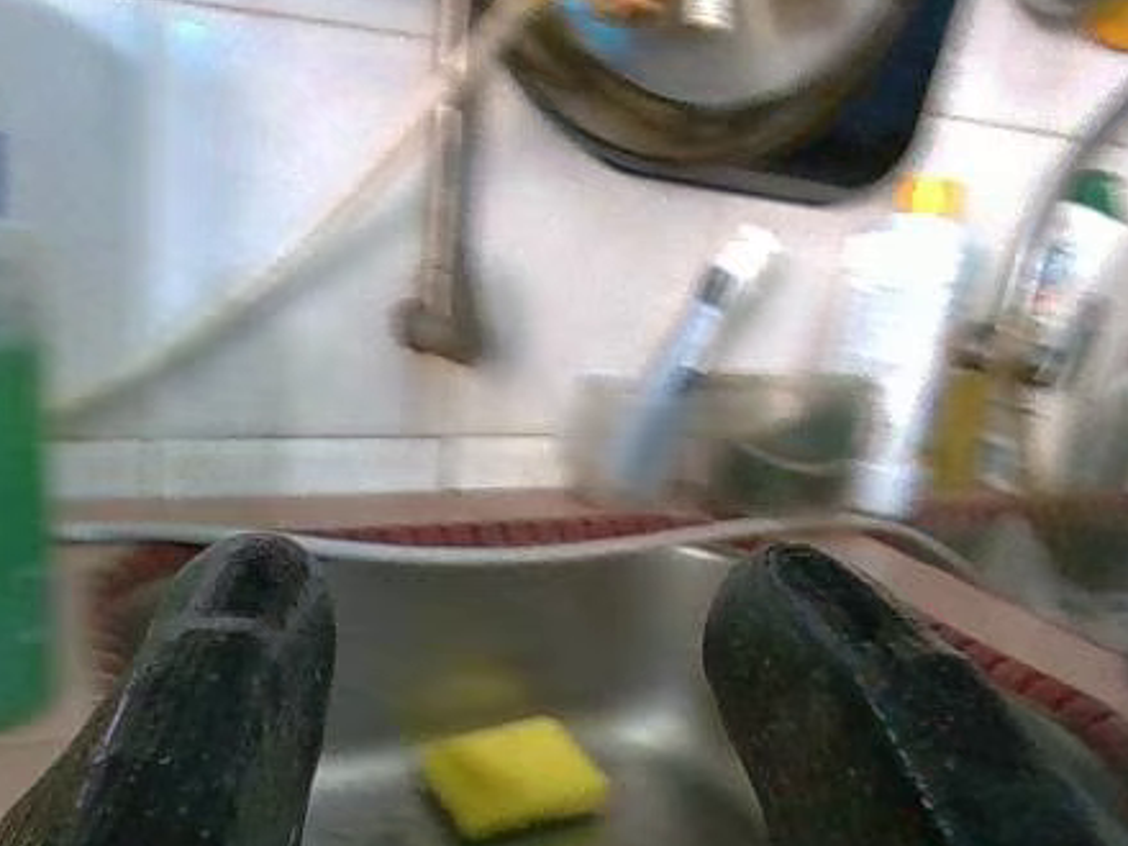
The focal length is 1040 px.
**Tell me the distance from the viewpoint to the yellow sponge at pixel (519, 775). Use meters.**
0.611 meters.

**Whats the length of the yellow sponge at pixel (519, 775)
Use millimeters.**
98 millimeters.

